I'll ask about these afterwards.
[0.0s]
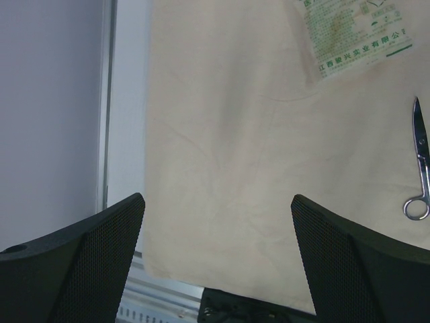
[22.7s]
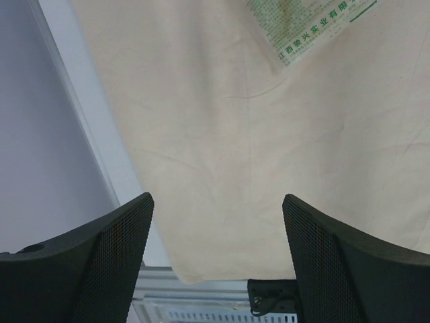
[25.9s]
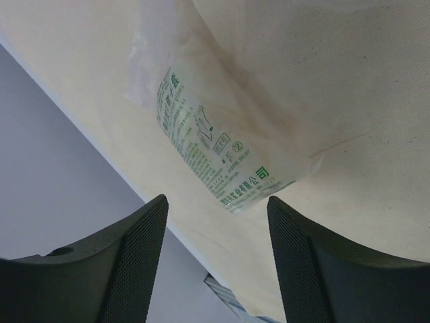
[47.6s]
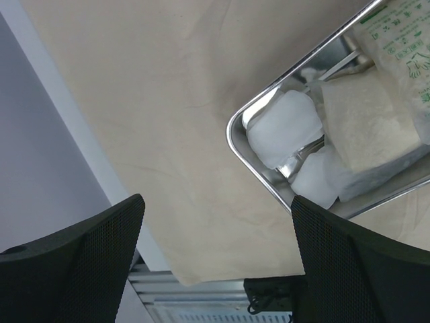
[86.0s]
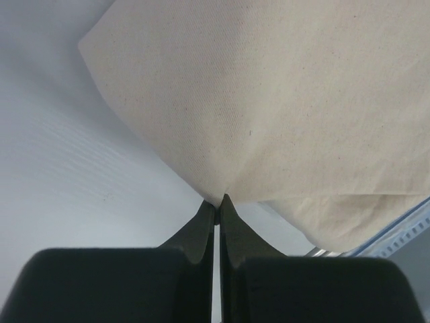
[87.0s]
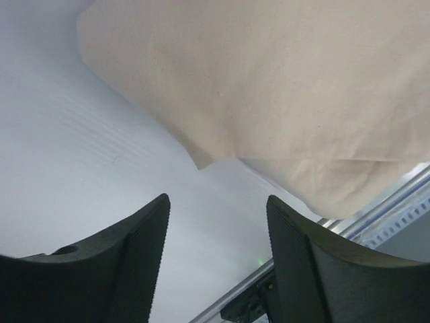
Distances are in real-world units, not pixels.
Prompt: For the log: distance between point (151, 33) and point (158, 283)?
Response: about 292 mm

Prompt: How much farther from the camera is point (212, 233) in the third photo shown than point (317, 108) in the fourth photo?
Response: 47 mm

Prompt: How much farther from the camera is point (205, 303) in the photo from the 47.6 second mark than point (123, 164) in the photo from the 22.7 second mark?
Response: 127 mm

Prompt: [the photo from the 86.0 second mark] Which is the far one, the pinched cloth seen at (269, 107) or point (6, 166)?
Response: point (6, 166)

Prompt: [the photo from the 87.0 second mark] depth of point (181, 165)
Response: about 242 mm

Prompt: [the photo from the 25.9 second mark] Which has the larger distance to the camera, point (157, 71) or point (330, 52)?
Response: point (157, 71)

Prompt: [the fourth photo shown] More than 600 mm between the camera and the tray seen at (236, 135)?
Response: no

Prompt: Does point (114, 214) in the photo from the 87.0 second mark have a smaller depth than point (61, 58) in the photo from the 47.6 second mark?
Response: yes

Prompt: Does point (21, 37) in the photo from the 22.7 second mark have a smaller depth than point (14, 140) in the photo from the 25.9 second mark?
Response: yes

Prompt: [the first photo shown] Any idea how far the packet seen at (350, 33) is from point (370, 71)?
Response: about 51 mm

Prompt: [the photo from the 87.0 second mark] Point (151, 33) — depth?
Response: about 176 mm

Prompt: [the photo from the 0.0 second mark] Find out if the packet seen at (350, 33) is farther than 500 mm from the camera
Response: no

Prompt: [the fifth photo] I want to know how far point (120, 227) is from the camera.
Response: about 230 mm

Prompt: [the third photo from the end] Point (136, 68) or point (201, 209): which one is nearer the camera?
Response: point (136, 68)

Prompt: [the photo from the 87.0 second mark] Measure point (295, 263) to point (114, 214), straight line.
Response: about 210 mm

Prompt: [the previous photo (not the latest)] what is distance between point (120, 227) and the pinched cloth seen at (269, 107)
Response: about 167 mm

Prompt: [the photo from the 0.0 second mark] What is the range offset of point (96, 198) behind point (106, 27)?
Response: about 72 mm

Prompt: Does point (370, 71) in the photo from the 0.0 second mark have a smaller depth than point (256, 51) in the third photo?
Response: no

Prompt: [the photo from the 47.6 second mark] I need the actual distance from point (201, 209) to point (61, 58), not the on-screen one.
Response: about 248 mm

